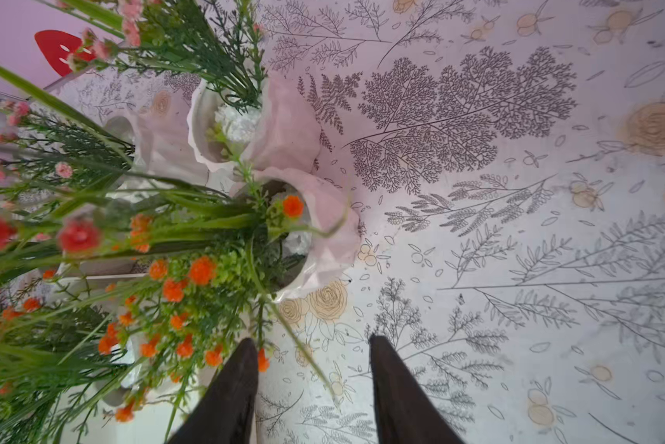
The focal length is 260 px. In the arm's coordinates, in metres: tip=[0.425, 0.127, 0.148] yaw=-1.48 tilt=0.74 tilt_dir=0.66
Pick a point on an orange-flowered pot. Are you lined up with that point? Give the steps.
Orange-flowered pot: pixel (322, 236)
Where the gripper would land if lowered straight down: (384, 295)
Gap right in the picture ≈ -0.021 m
Gap up in the picture ≈ 0.043 m
Picture right, in the arm's axes = (cos(yaw), sin(yaw)) = (cos(-1.48), sin(-1.48)) = (0.091, -0.996)
Picture up, in the arm's axes = (-sin(yaw), cos(yaw)) = (0.996, 0.091)
Move = gap right × picture right + gap up × picture up = -0.021 × (0.091, -0.996) + 0.043 × (0.996, 0.091) = (0.041, 0.025) m
Target = tip + move = (0.425, 0.127) + (0.041, 0.025) = (0.466, 0.152) m
Length of the move = √(0.041² + 0.025²) = 0.048 m
Lined up (within 0.02 m)? 0.048 ≥ 0.02, so no
